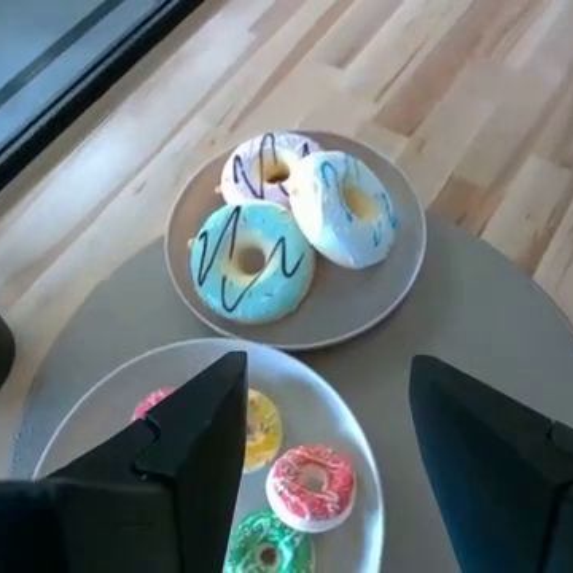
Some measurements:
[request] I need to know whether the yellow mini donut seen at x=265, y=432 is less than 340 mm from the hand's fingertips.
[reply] yes
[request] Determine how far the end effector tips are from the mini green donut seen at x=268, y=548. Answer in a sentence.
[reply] That's about 211 mm.
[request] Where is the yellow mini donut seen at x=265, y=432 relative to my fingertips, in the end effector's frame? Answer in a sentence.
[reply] The fingertips will meet the yellow mini donut seen at x=265, y=432 after a gripper-frame move of 27 mm to the left, 125 mm down and 159 mm forward.
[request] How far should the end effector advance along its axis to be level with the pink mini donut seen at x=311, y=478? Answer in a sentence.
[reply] The pink mini donut seen at x=311, y=478 is 133 mm ahead.
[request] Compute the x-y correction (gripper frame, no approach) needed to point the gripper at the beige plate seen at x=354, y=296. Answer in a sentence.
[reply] To line the gripper up with the beige plate seen at x=354, y=296 in its own frame, it should move 32 mm to the right and 70 mm down.
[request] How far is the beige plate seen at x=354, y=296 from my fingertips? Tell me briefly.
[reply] About 250 mm straight-line.
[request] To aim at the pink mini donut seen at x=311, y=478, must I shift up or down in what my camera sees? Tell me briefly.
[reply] Down, in its own frame.
